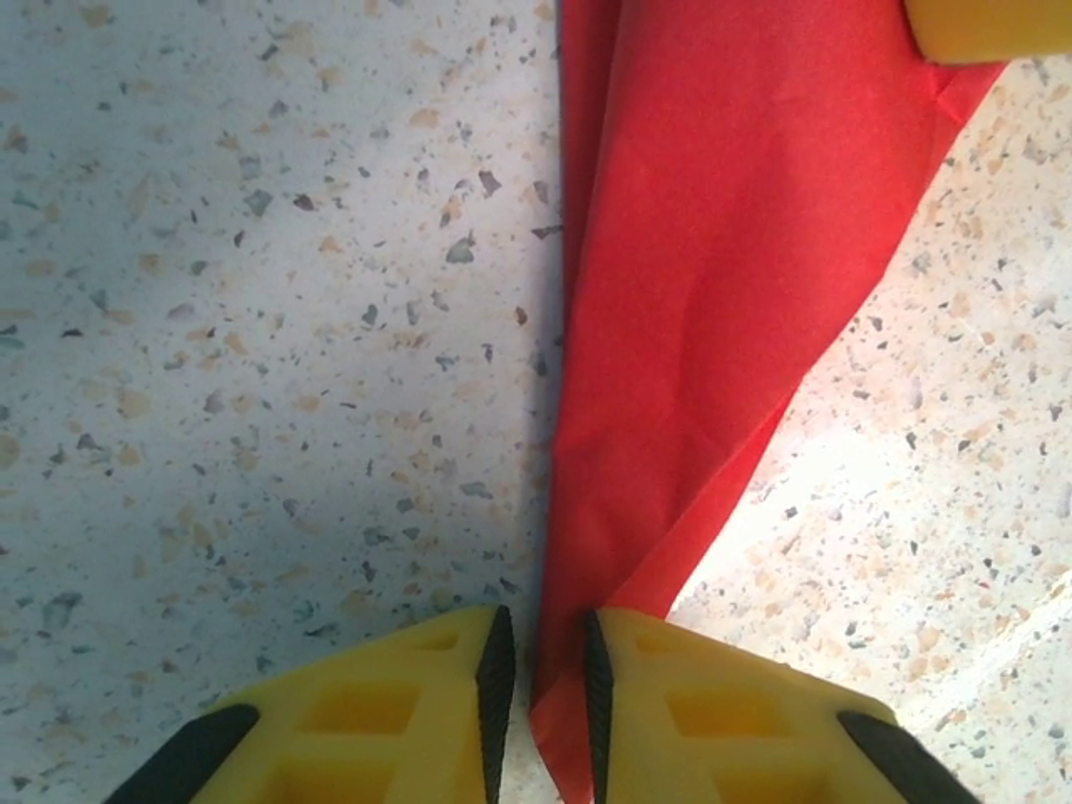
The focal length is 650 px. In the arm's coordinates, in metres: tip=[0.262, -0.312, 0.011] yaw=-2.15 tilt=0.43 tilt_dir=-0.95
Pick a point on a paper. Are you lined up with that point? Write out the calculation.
Paper: at (721, 252)
Where the gripper would land: (544, 640)
Error right in the image: about 0.022 m
Error up in the image: about 0.054 m
Image right, in the arm's axes = (cos(yaw), sin(yaw)) = (cos(-2.15), sin(-2.15)) = (-0.547, -0.837)
Image up, in the arm's axes = (-sin(yaw), cos(yaw)) = (0.837, -0.547)
Move = error right * image right + error up * image up = 0.022 * (-0.547, -0.837) + 0.054 * (0.837, -0.547) = (0.033, -0.048) m
Goal = tip + move = (0.262, -0.312) + (0.033, -0.048) = (0.295, -0.360) m
Distance to move = sqrt(0.033^2 + (-0.048)^2) = 0.058 m
Lined up (within 0.02 m)? 0.058 >= 0.02, so no
